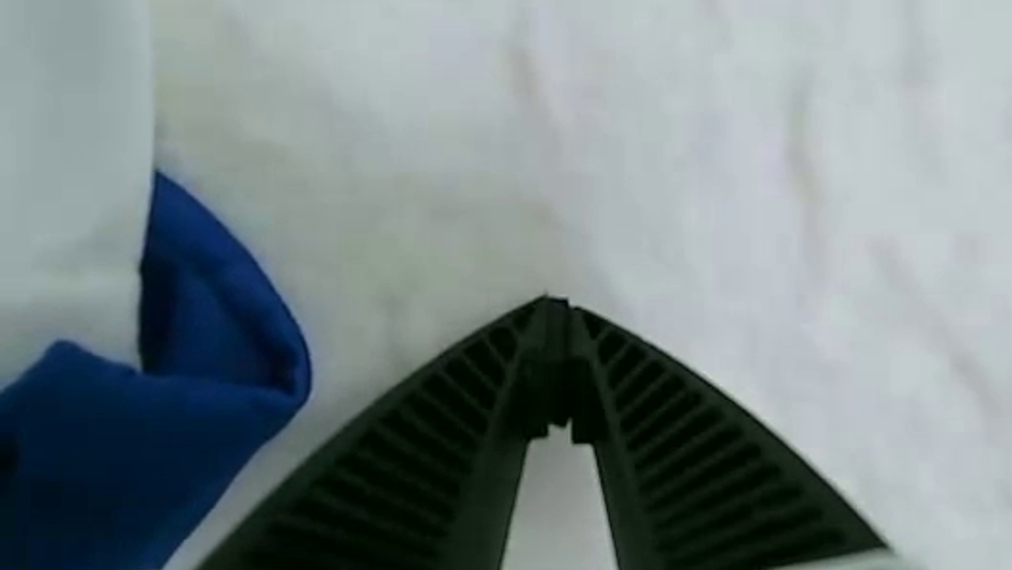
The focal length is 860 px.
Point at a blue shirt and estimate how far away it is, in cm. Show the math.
Pixel: (115, 452)
Edges: (23, 374), (208, 511)
Size in the image = sqrt((208 - 23)**2 + (511 - 374)**2) = 230 px
Actual size ~ 3.0 cm
Depth = focal length * actual size / size in the image = 860 * 3.0 / 230 = 11.2 cm
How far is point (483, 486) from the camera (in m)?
0.093
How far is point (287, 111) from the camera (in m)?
0.120
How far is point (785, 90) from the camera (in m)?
0.119
